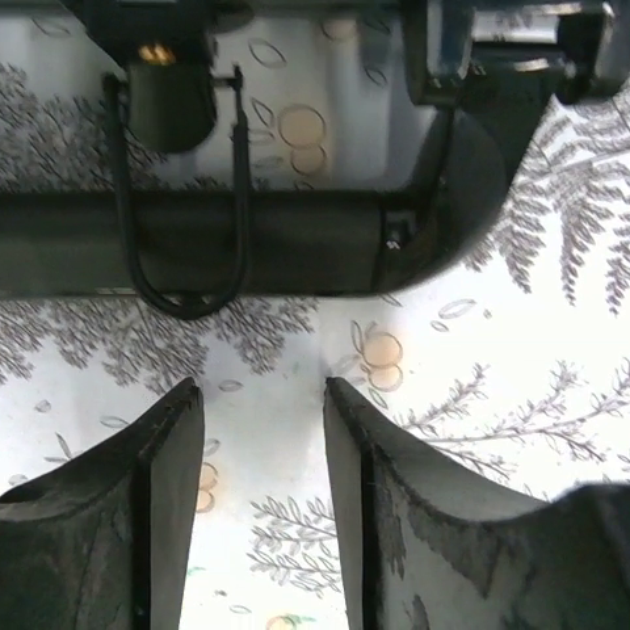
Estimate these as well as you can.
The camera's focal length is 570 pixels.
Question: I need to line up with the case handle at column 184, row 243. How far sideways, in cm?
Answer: left 1.6 cm

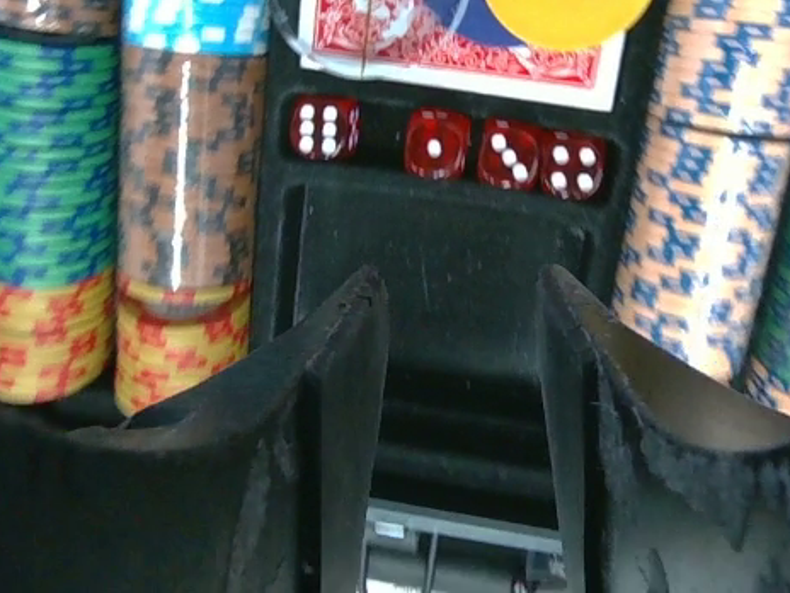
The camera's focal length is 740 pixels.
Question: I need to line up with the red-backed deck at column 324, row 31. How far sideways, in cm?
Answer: left 3.9 cm

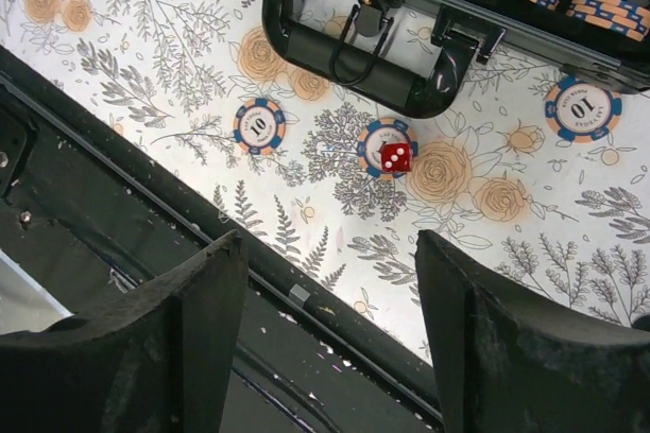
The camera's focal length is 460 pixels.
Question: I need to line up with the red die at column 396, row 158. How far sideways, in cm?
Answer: right 3.9 cm

